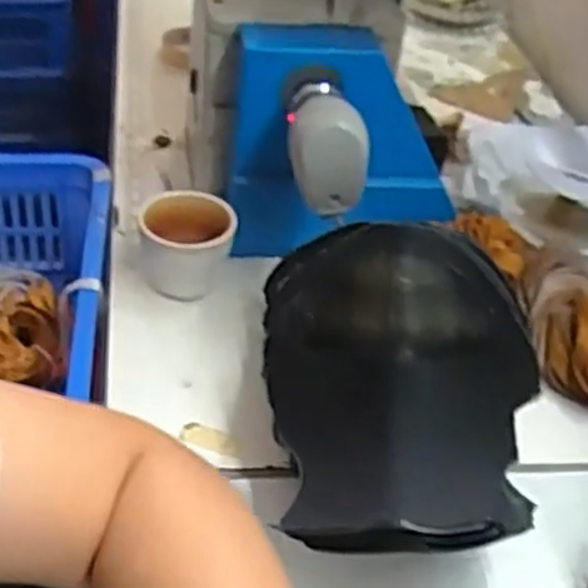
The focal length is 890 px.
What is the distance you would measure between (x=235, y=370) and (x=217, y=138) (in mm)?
222

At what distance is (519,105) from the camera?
113.5 cm

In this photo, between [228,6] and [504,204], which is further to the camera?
[504,204]

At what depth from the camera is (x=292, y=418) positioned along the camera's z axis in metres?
0.588

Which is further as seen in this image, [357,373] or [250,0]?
[250,0]

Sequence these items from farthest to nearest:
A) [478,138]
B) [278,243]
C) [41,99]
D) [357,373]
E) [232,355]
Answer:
[41,99], [478,138], [278,243], [232,355], [357,373]

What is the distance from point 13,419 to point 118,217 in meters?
0.539

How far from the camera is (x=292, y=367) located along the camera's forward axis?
584 mm

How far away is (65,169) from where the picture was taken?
0.913m

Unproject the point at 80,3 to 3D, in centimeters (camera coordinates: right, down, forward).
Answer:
(-37.5, -51.0, 157.7)

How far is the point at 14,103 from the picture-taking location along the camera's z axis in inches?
62.48

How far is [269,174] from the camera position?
0.781 meters

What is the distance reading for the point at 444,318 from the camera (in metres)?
0.534

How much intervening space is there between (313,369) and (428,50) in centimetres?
80.6

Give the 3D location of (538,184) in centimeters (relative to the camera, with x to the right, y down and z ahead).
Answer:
(25.0, -11.1, 95.0)

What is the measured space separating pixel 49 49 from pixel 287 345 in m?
1.143

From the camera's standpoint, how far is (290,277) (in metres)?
0.701

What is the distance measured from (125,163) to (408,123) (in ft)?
0.983

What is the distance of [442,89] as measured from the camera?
115.3cm

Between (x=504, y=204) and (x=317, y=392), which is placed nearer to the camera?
(x=317, y=392)

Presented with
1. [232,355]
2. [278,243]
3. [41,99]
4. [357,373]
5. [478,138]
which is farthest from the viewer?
[41,99]

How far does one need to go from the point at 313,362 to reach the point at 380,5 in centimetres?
36.3

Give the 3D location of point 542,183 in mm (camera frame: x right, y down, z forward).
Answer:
(252, -112, 946)
